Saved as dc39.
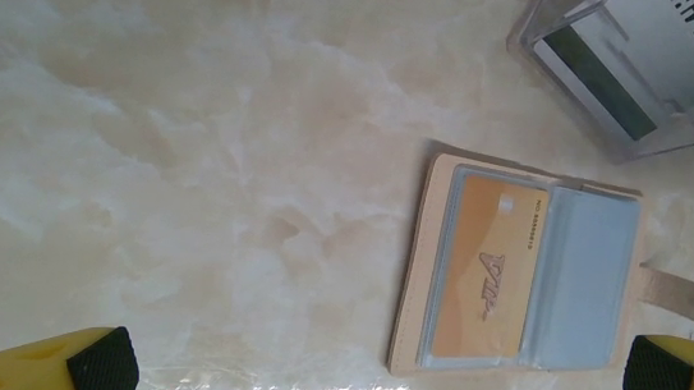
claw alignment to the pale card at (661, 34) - right: 130 mm and up: 28 mm
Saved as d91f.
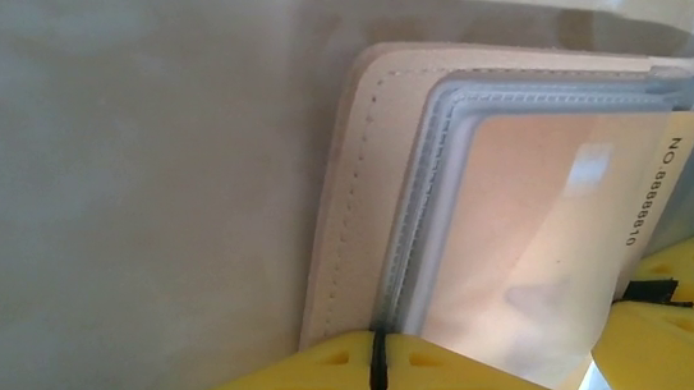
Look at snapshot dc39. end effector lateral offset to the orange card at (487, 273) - right: 52 mm
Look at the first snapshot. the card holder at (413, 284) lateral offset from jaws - right: 15 mm
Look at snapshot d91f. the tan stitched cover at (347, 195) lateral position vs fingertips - left: 5 mm
